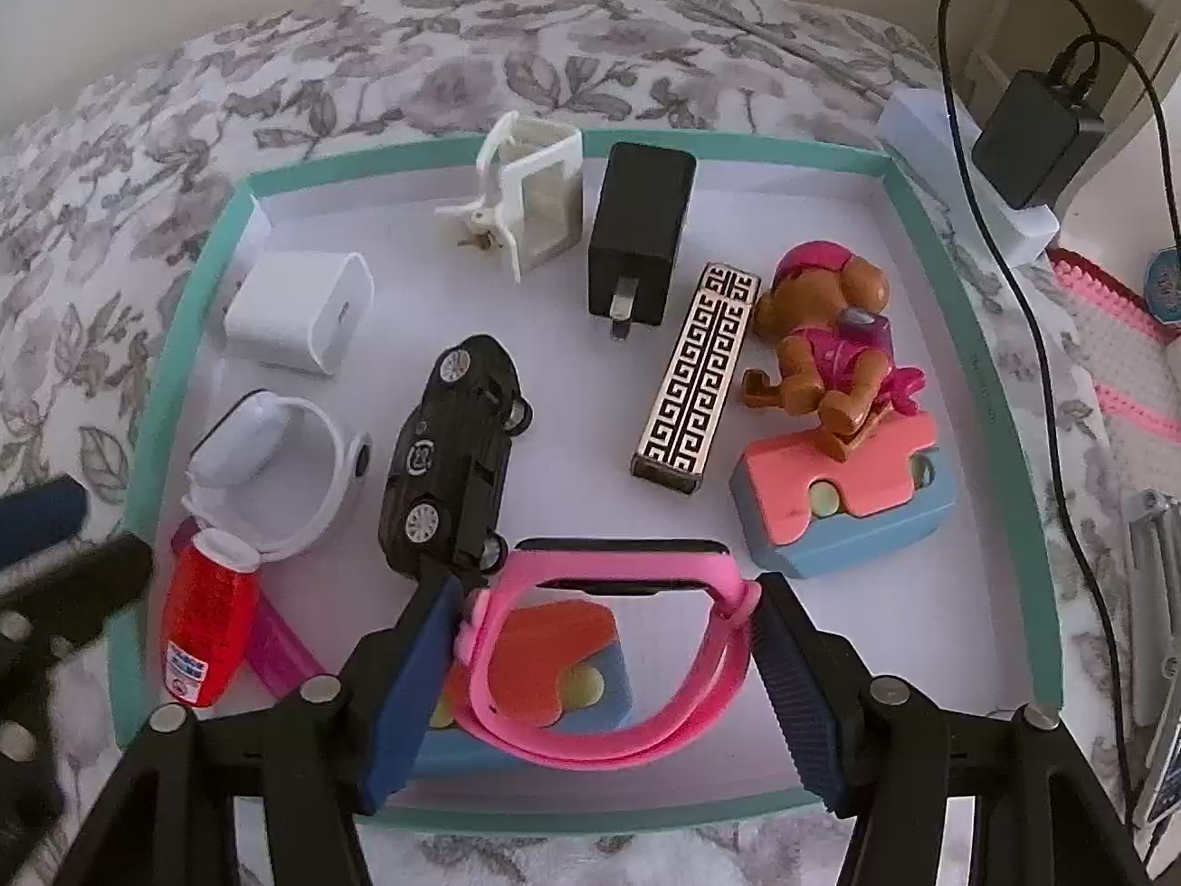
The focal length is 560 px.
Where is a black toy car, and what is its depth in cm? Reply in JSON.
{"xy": [458, 451], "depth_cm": 14.0}
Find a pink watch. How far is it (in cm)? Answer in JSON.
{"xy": [614, 664], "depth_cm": 12.7}
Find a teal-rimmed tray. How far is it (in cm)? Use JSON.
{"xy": [164, 375], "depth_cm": 15.1}
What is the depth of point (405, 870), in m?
0.118
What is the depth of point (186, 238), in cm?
21.5
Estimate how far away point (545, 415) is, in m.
0.175
